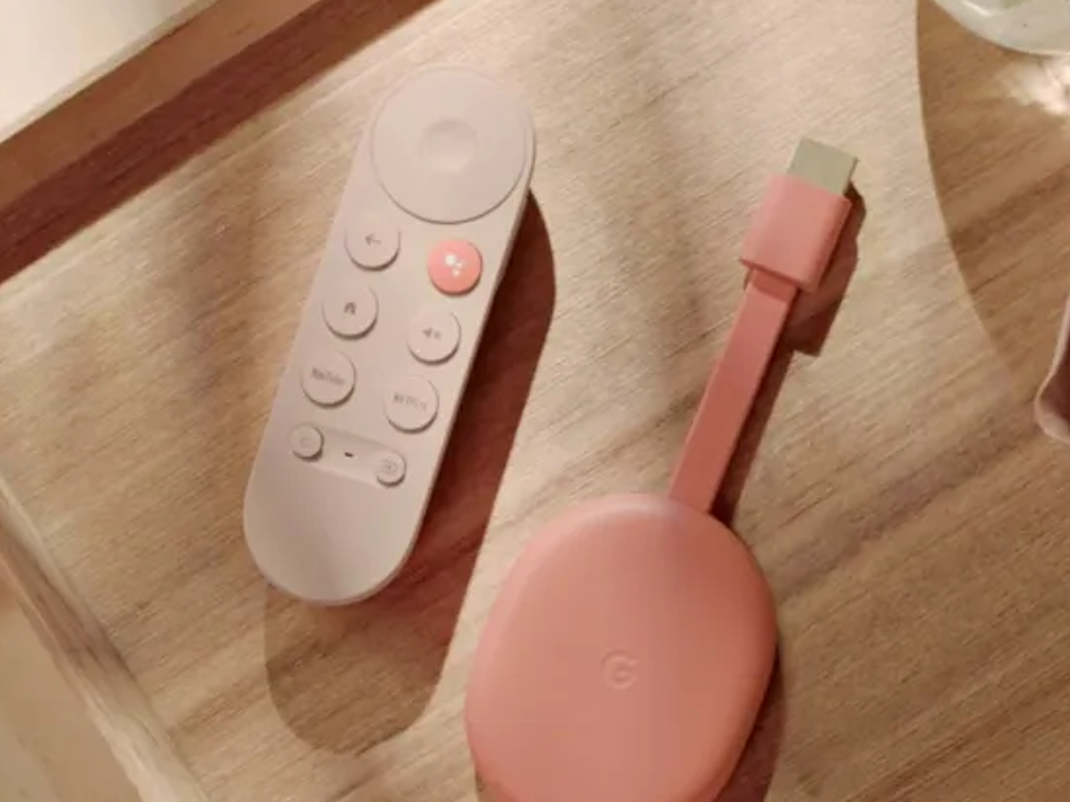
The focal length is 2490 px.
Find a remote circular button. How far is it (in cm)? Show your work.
Pixel: (450, 145)
Edge pixels: (379, 180), (522, 108)
Size in pixels = √((522 − 379)² + (180 − 108)²) = 160 px
Physical size ≈ 3.6 cm
Distance from the camera = focal length × physical size / size in pixels = 2490 × 3.6 / 160 = 56.0 cm
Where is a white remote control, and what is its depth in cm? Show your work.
Pixel: (387, 334)
Edge pixels: (301, 596), (477, 73)
Size in pixels = √((477 − 301)² + (596 − 73)²) = 552 px
Physical size ≈ 12.2 cm
Distance from the camera = focal length × physical size / size in pixels = 2490 × 12.2 / 552 = 55.0 cm
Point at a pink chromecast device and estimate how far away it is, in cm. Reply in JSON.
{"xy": [653, 596], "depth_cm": 54.0}
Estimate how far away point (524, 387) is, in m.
0.555
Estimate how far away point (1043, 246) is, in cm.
54.8
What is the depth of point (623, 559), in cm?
54.1
